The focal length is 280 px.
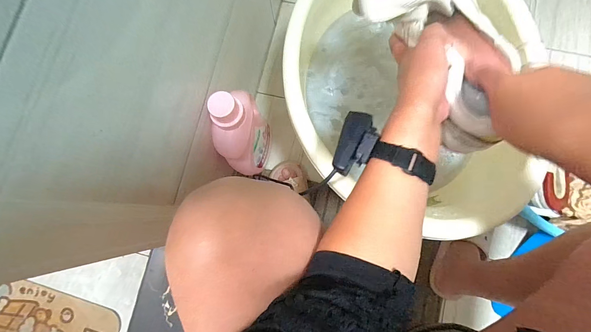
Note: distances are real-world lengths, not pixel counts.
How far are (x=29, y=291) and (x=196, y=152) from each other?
58.0cm

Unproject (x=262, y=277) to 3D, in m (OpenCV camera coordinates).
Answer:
(-0.029, 0.098, 0.245)

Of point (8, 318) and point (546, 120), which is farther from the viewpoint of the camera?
point (8, 318)

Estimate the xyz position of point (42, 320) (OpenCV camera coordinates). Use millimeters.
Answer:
(-641, 391, 705)

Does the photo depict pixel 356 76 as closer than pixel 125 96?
No

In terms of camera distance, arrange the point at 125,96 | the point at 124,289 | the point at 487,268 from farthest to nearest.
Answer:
the point at 124,289
the point at 487,268
the point at 125,96

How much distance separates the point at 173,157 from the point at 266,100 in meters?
0.401

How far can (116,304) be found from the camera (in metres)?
0.662

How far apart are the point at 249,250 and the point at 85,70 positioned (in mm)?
230

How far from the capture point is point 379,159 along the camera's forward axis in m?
0.285

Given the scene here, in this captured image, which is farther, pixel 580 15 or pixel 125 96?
pixel 580 15

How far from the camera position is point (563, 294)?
339 millimetres

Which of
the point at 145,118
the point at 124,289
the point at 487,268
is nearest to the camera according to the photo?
the point at 145,118

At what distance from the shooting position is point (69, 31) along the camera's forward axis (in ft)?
0.822

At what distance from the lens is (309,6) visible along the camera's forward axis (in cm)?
46.7

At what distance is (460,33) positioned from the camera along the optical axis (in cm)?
33.8

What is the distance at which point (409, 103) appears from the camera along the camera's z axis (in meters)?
0.292

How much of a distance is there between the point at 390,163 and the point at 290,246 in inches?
5.07

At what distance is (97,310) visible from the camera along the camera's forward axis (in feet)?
2.265

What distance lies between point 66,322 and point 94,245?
1.783 feet

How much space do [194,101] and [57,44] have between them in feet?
0.777

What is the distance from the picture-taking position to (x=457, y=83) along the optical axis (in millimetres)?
308

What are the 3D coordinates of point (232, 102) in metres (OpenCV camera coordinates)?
(-0.105, -0.105, 0.464)
